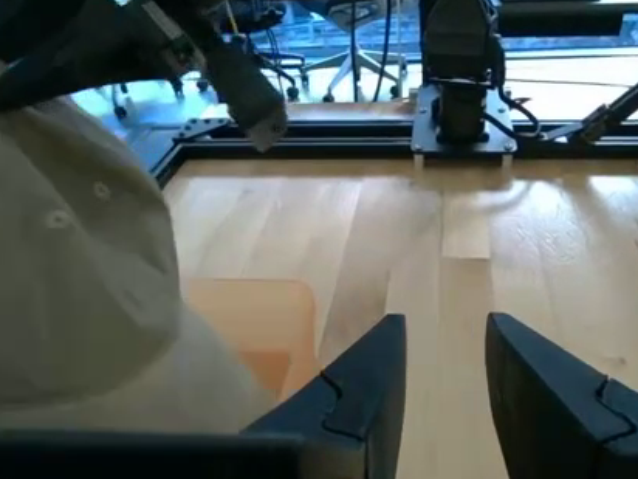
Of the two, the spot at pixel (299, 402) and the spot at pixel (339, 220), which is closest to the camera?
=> the spot at pixel (299, 402)
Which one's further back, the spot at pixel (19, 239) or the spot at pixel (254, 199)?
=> the spot at pixel (254, 199)
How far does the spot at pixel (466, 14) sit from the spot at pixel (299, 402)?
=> 54.3 cm
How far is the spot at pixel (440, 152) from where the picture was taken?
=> 58.8 cm
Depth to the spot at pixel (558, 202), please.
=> 51.2 cm
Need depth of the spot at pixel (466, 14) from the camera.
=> 51.7 cm
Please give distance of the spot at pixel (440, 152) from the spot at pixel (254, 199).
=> 22.5 cm
